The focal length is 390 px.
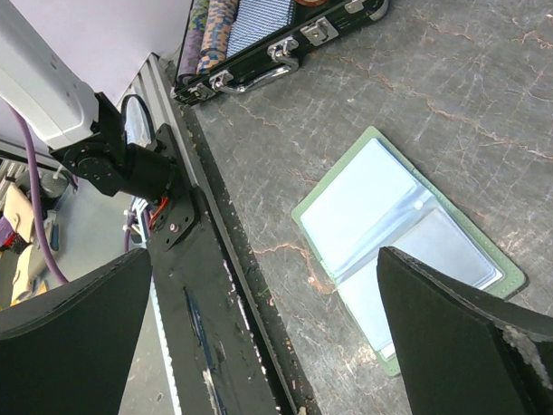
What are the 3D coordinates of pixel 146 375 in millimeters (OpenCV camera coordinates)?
(-148, 190, 435)

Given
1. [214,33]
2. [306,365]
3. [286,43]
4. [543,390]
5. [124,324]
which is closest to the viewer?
[543,390]

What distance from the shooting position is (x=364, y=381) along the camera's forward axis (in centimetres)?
26.9

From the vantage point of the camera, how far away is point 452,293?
0.316 ft

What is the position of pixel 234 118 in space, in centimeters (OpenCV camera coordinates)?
(-5.0, -10.6, 46.6)

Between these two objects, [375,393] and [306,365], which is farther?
[306,365]

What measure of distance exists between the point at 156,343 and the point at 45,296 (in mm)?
379

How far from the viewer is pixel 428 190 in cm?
26.7

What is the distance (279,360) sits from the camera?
0.33 m

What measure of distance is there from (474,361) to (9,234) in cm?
99.2

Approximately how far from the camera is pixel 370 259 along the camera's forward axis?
11.09 inches

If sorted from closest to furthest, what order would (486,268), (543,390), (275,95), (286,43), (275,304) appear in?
(543,390), (486,268), (275,304), (286,43), (275,95)

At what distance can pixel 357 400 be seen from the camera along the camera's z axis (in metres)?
0.27

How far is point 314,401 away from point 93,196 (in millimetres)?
560

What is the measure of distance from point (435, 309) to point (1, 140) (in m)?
0.83

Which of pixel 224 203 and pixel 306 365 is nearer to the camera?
pixel 306 365

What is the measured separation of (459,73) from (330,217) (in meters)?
0.14

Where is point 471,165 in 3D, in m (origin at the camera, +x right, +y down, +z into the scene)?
(0.129, -0.028, 0.261)

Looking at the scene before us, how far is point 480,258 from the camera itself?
237 millimetres

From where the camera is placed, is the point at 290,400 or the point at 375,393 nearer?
the point at 375,393

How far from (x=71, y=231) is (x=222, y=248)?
0.44 meters

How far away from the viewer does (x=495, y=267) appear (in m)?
0.23

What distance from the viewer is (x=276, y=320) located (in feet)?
1.11
